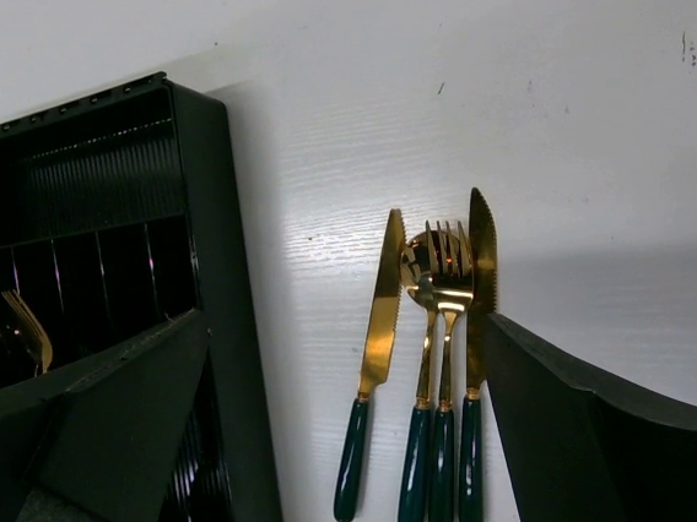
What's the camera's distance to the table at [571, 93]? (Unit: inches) That's 9.5in.
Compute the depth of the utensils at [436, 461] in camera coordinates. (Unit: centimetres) Roughly 27.1cm from the viewpoint.
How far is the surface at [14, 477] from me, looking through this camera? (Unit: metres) The depth is 0.070m.
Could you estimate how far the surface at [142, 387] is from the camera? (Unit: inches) I'd estimate 4.3in.
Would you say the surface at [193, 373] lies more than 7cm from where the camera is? Yes
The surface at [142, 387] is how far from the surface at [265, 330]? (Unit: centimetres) Around 21.1cm.
